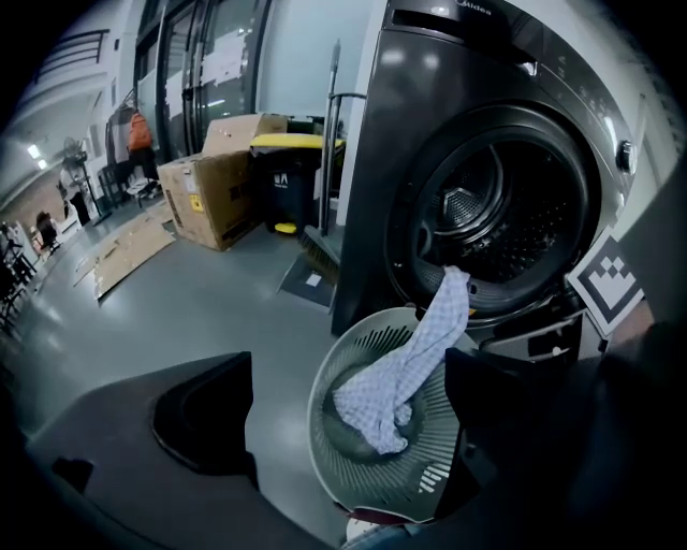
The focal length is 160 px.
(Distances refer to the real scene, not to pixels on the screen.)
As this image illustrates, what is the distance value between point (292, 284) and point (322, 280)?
0.13 metres

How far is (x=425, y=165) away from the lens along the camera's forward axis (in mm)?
185

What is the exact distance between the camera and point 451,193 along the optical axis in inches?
22.47

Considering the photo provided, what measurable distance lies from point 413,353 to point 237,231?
3.386 ft

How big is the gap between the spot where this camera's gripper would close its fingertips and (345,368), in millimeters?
399

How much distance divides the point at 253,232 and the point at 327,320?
29.88 inches

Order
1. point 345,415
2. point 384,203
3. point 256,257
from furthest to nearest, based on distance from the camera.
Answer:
1. point 256,257
2. point 345,415
3. point 384,203

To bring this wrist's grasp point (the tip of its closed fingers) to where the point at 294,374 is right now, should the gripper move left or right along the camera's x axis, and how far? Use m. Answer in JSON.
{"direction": "left", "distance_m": 0.175}

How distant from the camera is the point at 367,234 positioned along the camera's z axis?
26.9cm

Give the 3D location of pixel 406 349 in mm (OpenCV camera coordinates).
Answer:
(133, 172, 343)

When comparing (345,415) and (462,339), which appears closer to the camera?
(462,339)

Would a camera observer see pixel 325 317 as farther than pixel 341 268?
Yes

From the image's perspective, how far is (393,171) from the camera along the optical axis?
7.65 inches

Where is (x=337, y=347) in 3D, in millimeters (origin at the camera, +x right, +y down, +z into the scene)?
(-17, 117, 249)

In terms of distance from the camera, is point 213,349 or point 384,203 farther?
point 213,349

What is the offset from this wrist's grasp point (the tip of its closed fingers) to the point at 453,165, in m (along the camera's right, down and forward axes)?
(0.136, -0.203, 0.065)

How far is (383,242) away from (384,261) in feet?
0.13

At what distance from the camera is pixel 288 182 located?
707 mm

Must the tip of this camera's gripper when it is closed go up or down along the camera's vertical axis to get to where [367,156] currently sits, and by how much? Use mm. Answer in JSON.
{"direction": "up", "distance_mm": 214}

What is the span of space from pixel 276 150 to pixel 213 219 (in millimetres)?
447

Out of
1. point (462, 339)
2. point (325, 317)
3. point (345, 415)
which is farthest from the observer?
point (325, 317)

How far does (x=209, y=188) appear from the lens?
0.56 m

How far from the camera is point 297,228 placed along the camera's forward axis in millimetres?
897

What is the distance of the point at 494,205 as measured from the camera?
519mm

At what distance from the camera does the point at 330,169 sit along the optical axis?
463 mm

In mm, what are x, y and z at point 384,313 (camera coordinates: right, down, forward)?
(70, 73, 302)

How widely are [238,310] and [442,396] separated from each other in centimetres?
72.7
